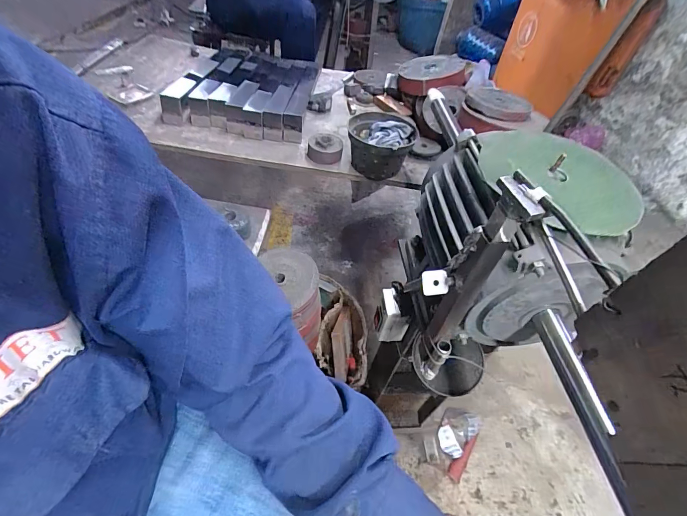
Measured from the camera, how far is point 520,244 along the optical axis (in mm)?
385

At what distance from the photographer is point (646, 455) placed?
0.207 metres

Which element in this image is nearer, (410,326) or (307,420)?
(307,420)

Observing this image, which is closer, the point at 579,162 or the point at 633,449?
the point at 633,449

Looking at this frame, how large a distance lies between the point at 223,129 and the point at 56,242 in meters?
0.894

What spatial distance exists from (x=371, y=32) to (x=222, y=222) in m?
2.431

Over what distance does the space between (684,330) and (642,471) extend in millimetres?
88

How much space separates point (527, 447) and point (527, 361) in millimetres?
306

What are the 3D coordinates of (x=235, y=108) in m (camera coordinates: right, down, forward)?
(-0.287, -0.398, 0.939)

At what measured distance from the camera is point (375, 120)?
3.064 ft

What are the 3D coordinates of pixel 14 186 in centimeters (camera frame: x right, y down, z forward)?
(-15.2, -3.3, 16.2)

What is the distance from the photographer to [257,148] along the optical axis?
97.0 centimetres

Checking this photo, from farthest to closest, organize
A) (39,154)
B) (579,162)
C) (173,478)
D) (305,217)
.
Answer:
(305,217)
(579,162)
(173,478)
(39,154)

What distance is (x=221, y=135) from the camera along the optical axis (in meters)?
0.960

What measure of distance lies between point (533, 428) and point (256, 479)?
1188 mm

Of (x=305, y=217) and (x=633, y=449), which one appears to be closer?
(x=633, y=449)

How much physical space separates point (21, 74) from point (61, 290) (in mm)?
108

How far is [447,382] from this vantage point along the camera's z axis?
663mm

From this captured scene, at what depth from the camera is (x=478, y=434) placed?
1154 mm

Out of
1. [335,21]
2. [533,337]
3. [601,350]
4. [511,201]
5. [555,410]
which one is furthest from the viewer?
[335,21]

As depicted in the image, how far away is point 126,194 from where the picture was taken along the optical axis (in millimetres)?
197

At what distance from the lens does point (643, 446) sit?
0.685 ft

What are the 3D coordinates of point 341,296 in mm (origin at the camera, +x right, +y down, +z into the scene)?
(-6, 111, 1016)
